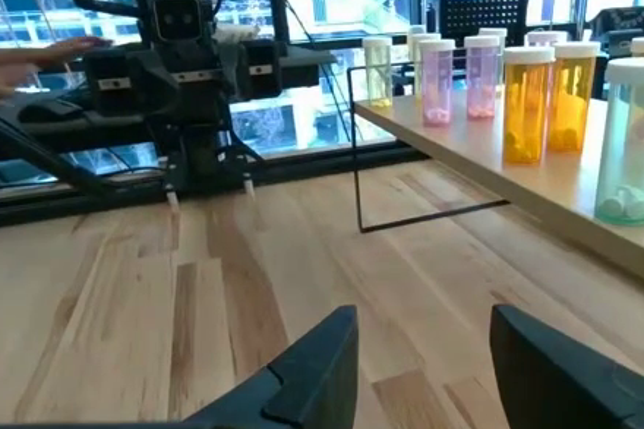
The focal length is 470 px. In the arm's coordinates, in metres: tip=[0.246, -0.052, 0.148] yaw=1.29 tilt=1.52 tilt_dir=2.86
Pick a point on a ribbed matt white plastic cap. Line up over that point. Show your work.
Ribbed matt white plastic cap: at (518, 56)
Going straight down, the gripper lands: below the image
Offset right in the image ~ 0.058 m
Offset up in the image ~ 0.167 m
Image right, in the arm's axes = (cos(yaw), sin(yaw)) = (cos(1.29), sin(1.29)) = (0.277, 0.961)
Image up, in the arm's axes = (-sin(yaw), cos(yaw)) = (-0.961, 0.277)
Move = offset right * image right + offset up * image up = 0.058 * (0.277, 0.961) + 0.167 * (-0.961, 0.277) = (-0.144, 0.102) m
New position = tip + move = (0.246, -0.052) + (-0.144, 0.102) = (0.102, 0.050) m
Distance to move = sqrt((-0.144)**2 + 0.102**2) = 0.176 m
Lined up before moving (within 0.02 m)? 0.176 >= 0.02, so no
